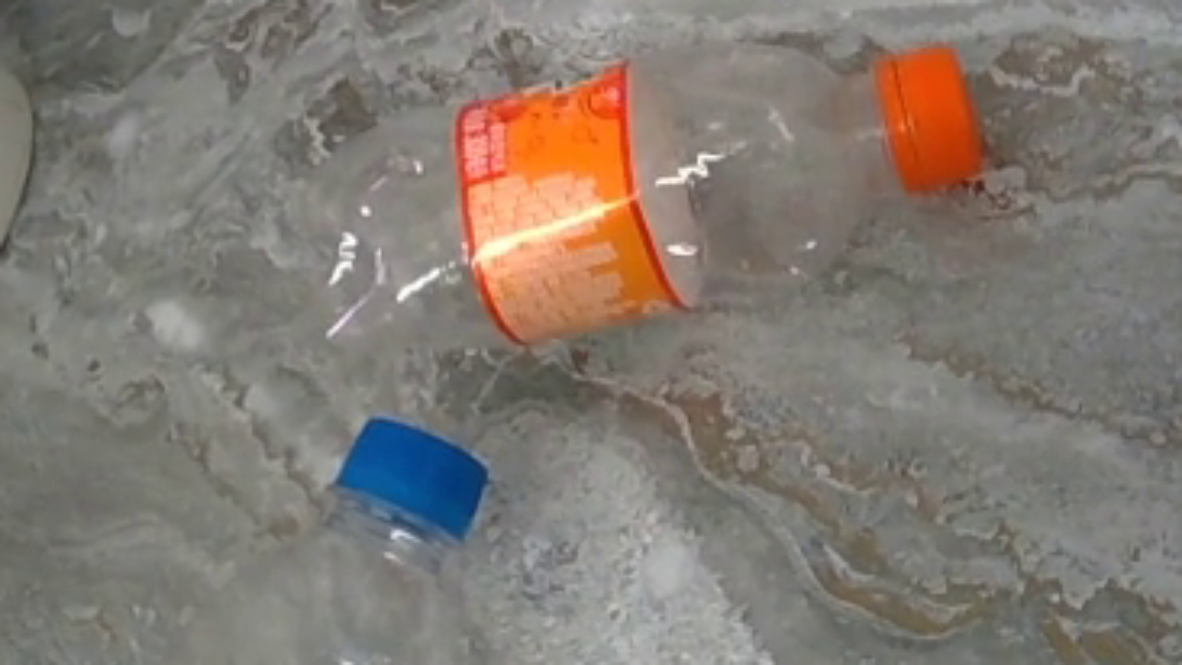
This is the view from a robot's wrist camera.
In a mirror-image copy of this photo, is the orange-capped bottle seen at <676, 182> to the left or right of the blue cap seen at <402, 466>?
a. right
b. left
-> b
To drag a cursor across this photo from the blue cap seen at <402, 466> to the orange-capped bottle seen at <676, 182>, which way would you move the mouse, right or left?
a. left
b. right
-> b
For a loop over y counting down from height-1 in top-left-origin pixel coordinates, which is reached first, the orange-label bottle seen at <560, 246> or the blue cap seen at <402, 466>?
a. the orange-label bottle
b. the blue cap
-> b
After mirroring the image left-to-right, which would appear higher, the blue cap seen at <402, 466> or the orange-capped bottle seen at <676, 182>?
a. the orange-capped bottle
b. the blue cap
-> a
